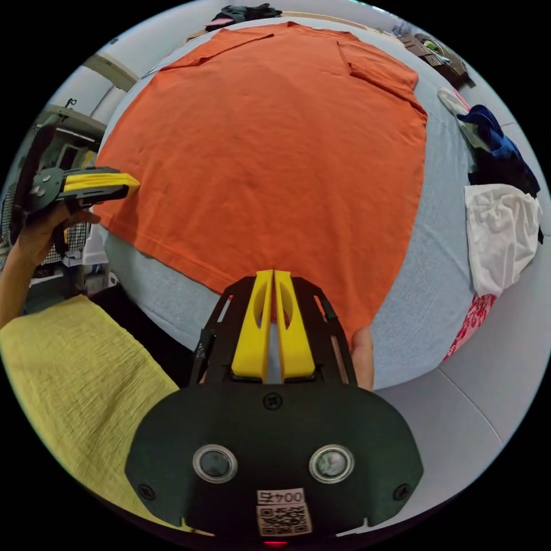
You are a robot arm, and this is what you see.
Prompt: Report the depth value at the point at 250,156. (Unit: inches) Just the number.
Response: 7.2

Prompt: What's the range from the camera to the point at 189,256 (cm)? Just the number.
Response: 21.2

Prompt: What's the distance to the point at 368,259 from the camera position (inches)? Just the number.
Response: 7.7

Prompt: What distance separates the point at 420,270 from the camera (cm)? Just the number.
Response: 19.9

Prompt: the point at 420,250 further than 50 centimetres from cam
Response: No

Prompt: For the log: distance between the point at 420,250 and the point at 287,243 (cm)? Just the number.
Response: 21.7

